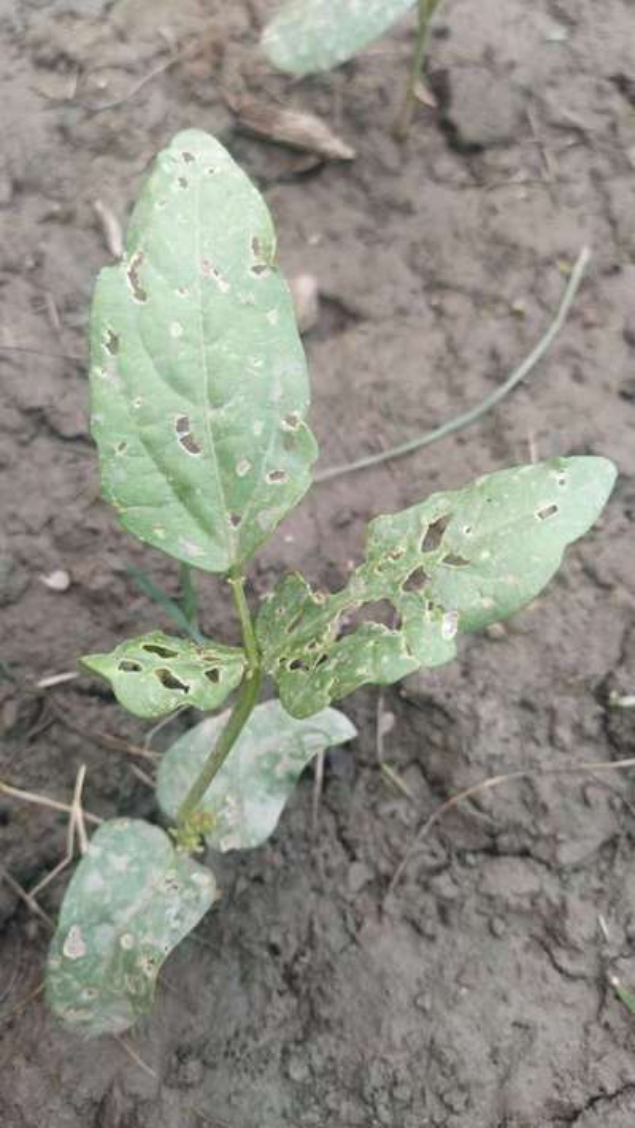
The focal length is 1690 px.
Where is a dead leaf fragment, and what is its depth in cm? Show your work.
Location: (289, 127)
Edge pixels: (227, 103), (356, 154)
Apparent size = √((356 - 227)² + (154 - 103)²) = 139 px
Physical size ≈ 2.4 cm
Distance = focal length · physical size / apparent size = 1690 · 2.4 / 139 = 29.2 cm
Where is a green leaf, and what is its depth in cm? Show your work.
Location: (199, 365)
Edge pixels: (192, 130), (205, 568)
Apparent size = √((205 - 192)² + (568 - 130)²) = 438 px
Physical size ≈ 5.4 cm
Distance = focal length · physical size / apparent size = 1690 · 5.4 / 438 = 20.8 cm
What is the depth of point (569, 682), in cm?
25.5
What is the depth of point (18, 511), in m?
0.26
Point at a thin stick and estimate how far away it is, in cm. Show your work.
Location: (486, 400)
Edge pixels: (315, 479), (588, 260)
Apparent size = √((588 - 315)² + (479 - 260)²) = 350 px
Physical size ≈ 5.8 cm
Distance = focal length · physical size / apparent size = 1690 · 5.8 / 350 = 28.0 cm
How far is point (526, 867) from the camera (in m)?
0.24
